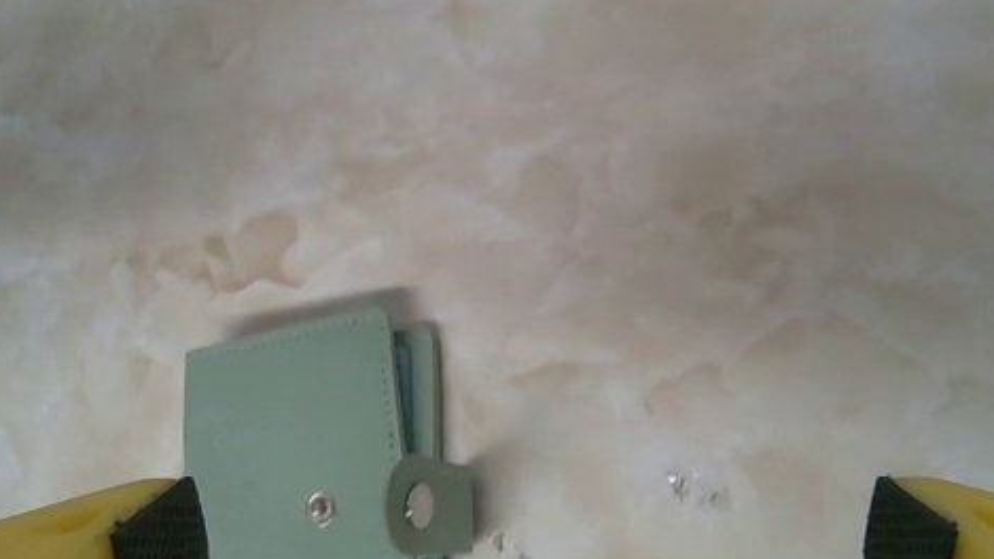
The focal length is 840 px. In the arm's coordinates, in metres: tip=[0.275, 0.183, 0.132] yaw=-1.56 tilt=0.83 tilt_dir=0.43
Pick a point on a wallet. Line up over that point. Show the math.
Wallet: pixel (335, 509)
Where the gripper would land: (742, 485)
Offset right in the picture ≈ -0.105 m
Offset up in the picture ≈ -0.007 m
Picture right, in the arm's axes = (cos(yaw), sin(yaw)) = (cos(-1.56), sin(-1.56)) = (0.011, -1.000)
Picture up, in the arm's axes = (-sin(yaw), cos(yaw)) = (1.000, 0.011)
Move = offset right · picture right + offset up · picture up = -0.105 · (0.011, -1.000) + (-0.007) · (1.000, 0.011) = (-0.008, 0.105) m
New position = tip + move = (0.275, 0.183) + (-0.008, 0.105) = (0.267, 0.288) m
Distance to move = √((-0.008)² + 0.105²) = 0.105 m
Lined up before moving (within 0.02 m)? 0.105 ≥ 0.02, so no
